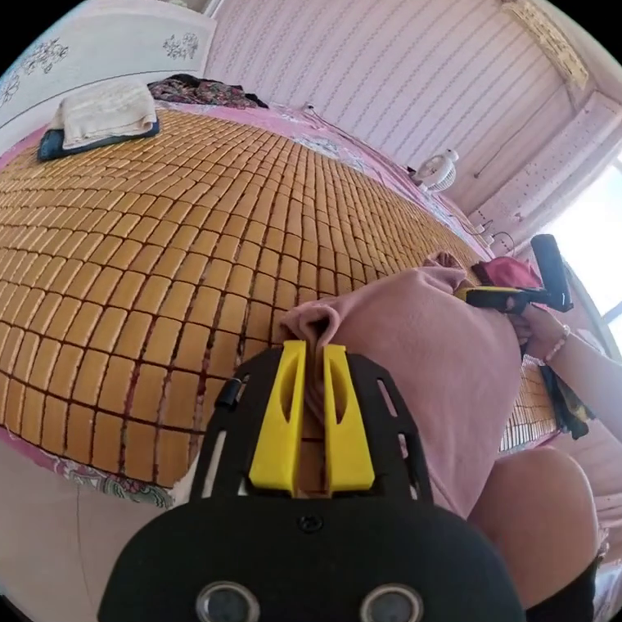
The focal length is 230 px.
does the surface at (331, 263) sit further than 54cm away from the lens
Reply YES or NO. NO
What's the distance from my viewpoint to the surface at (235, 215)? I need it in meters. 0.275m
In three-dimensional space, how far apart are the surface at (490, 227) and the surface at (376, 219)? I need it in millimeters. 2032mm
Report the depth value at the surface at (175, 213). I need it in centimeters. 23.8cm
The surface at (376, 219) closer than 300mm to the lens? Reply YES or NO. NO
